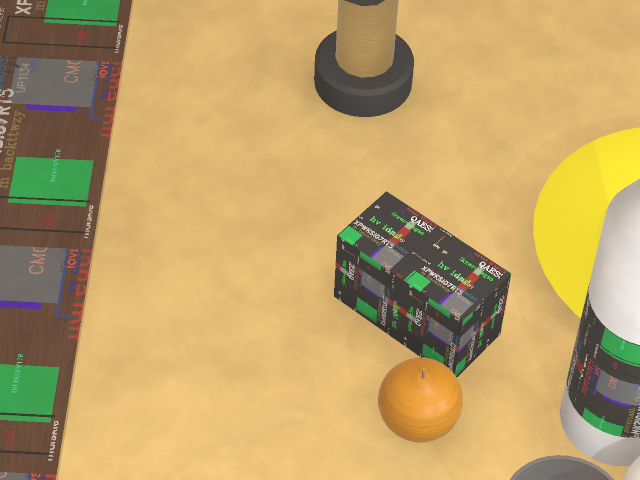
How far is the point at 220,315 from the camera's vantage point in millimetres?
1445

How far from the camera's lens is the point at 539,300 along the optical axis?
1.464m

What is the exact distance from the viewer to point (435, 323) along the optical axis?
1.378m

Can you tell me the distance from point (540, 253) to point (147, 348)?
330 mm

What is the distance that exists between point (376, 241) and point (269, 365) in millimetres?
130

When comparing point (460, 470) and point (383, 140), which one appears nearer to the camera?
point (460, 470)

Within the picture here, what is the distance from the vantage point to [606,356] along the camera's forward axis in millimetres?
1275

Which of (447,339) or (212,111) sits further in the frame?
(212,111)

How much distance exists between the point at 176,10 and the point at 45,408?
32.60 inches

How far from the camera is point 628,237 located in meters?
1.191

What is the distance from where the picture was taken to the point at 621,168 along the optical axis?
1.543 metres

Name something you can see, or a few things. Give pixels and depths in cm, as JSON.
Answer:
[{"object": "box", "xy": [420, 283], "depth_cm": 136.9}]

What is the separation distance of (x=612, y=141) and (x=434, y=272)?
268mm

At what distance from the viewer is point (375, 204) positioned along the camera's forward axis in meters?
1.417

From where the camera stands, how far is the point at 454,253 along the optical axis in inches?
54.67

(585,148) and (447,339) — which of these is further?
(585,148)

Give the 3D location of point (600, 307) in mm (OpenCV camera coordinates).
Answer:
(195, 47, 1251)

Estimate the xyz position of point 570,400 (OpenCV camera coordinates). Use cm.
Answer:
(18.8, 12.1, 135.4)
